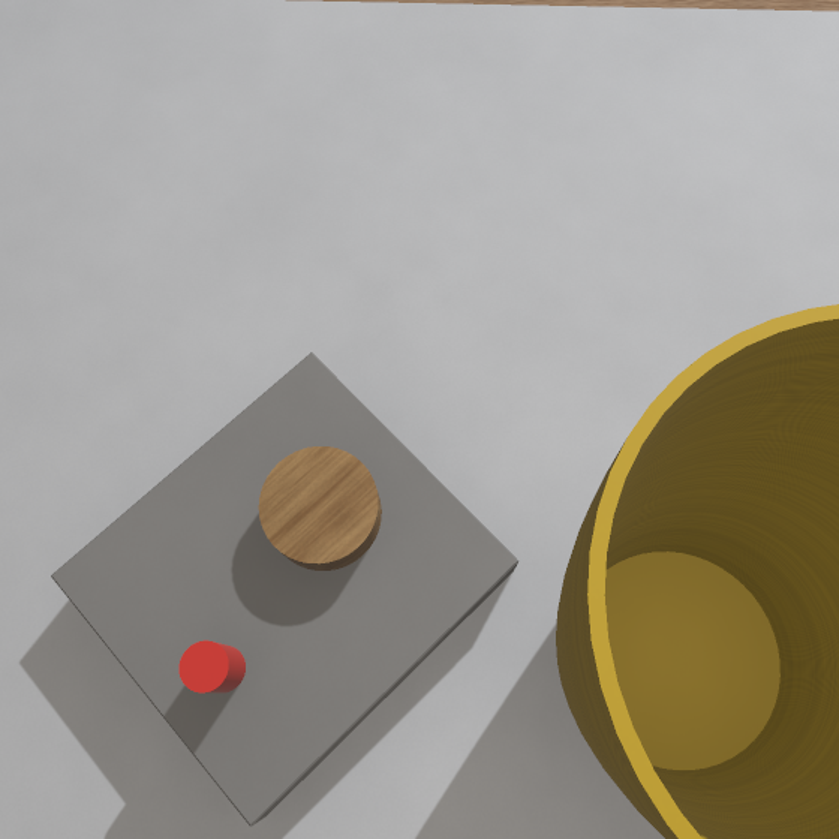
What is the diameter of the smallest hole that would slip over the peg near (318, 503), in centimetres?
~3 cm.
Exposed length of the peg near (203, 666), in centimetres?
~2 cm.
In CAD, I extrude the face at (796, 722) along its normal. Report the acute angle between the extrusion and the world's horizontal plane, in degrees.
~9°.
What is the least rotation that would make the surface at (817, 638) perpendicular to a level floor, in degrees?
~9°.
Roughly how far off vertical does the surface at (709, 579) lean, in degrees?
~90°.
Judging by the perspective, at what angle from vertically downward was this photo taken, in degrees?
~18°.
